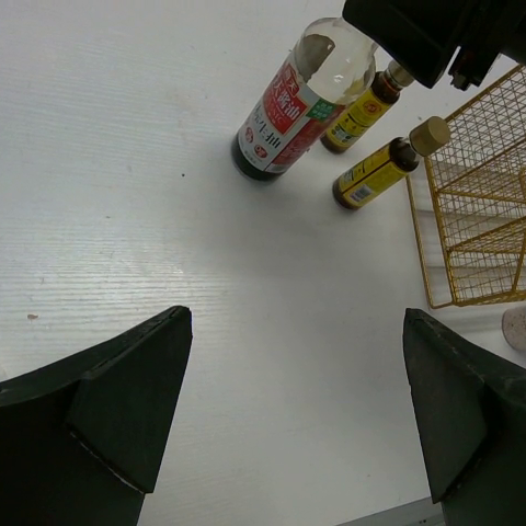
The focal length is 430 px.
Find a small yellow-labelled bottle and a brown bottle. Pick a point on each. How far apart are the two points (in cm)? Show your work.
Small yellow-labelled bottle: pixel (382, 169), depth ≈ 43.2 cm
Brown bottle: pixel (390, 81), depth ≈ 41.6 cm
Difference across the image ≈ 8.2 cm
Depth difference = 43.2 − 41.6 = 1.6 cm
Distance = √(difference across the image² + depth difference²) = √(8.2² + 1.6²) = 8.4 cm
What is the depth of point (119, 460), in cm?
9.6
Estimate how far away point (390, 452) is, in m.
0.455
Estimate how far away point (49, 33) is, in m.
0.392
